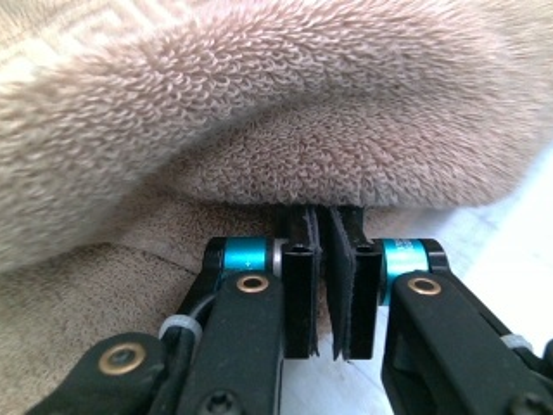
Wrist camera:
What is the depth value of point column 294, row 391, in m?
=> 0.116 m
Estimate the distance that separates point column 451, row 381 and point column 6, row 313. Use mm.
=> 133 mm
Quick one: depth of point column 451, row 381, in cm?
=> 5.0 cm
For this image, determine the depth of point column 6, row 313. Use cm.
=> 12.2 cm
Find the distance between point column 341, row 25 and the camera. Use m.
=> 0.081 m
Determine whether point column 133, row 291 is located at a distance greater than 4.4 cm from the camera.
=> yes
